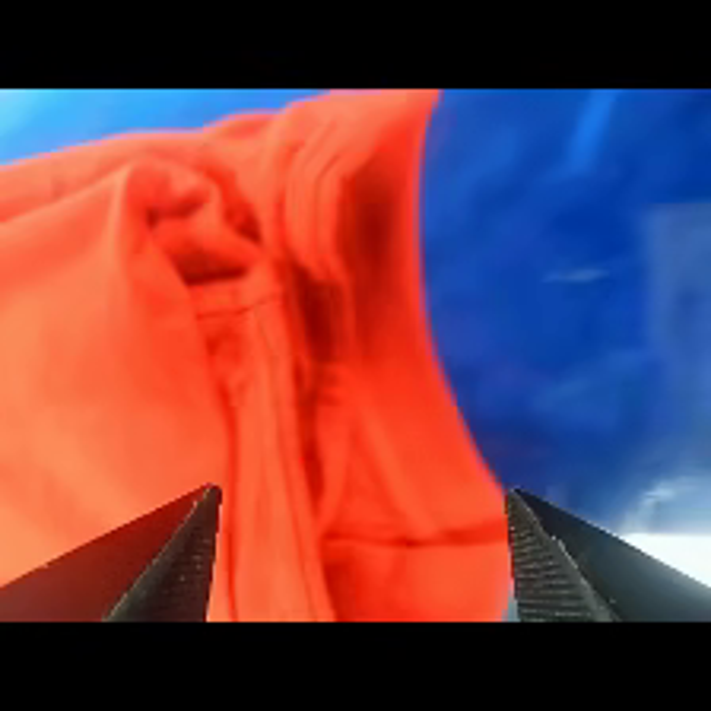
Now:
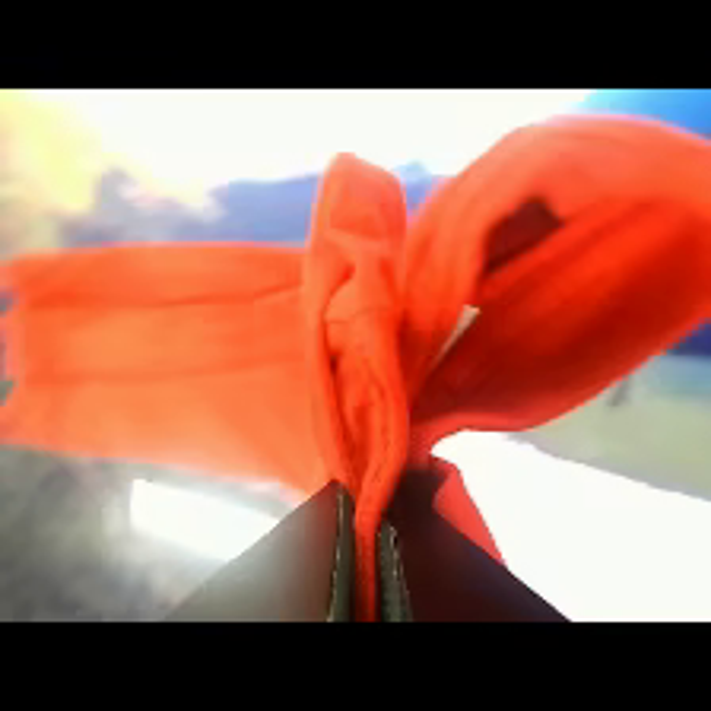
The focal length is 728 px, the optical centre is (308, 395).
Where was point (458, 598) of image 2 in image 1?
on the gripper
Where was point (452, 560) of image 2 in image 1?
on the gripper
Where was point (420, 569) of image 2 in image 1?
on the gripper
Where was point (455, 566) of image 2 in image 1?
on the gripper
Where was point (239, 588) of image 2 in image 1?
on the gripper
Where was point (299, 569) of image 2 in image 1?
on the gripper
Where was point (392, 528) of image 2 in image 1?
on the gripper
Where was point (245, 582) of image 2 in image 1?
on the gripper
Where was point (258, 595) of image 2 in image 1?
on the gripper
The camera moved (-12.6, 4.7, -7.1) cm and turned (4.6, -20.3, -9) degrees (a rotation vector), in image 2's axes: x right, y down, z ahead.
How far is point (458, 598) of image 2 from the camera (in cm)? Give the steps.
Same point in image 1: it moves with the camera, so can't triangulate
Depth by eye ≈ 10.7 cm
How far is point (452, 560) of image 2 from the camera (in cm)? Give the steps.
Same point in image 1: it moves with the camera, so can't triangulate
Depth by eye ≈ 12.1 cm
